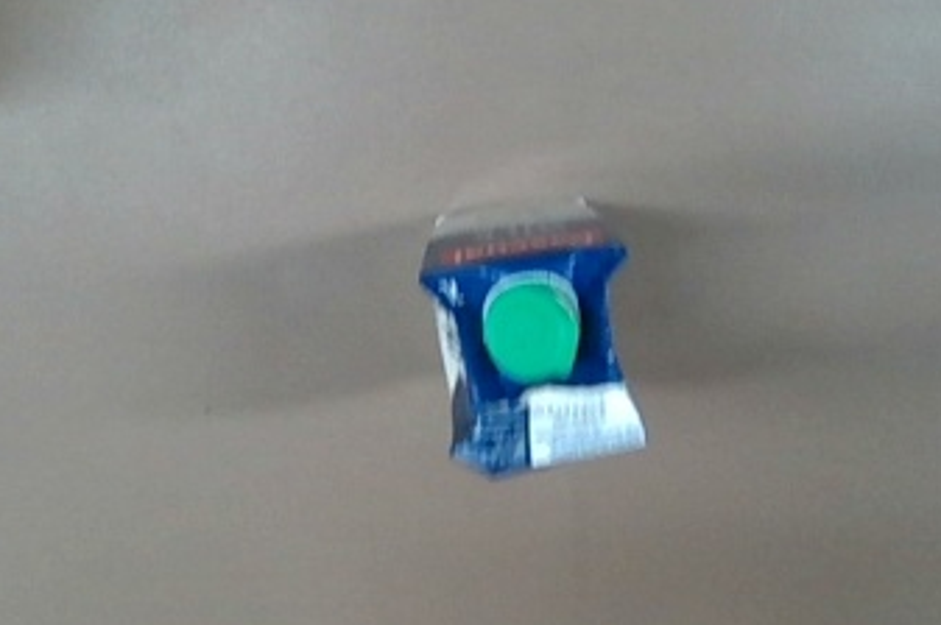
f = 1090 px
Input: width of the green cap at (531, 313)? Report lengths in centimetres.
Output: 3.1 cm
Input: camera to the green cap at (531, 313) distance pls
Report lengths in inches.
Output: 13.7 in
